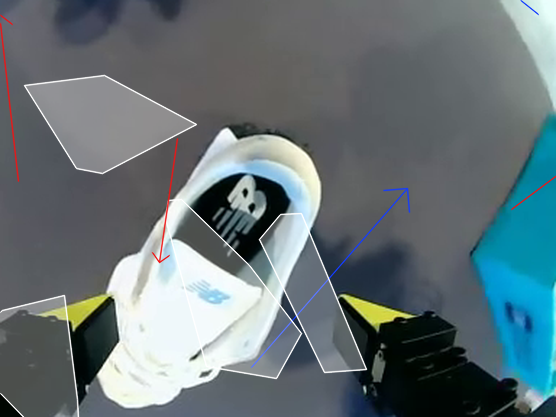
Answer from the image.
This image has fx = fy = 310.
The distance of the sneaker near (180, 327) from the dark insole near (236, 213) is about 9.4 cm.
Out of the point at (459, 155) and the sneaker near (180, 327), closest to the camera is the sneaker near (180, 327).
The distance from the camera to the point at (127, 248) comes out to 25.5 cm.
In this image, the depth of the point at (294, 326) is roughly 30.0 cm.
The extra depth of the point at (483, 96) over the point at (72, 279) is 5.8 cm.
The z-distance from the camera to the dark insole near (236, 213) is 22.7 cm.
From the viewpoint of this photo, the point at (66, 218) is 23.8 cm away.
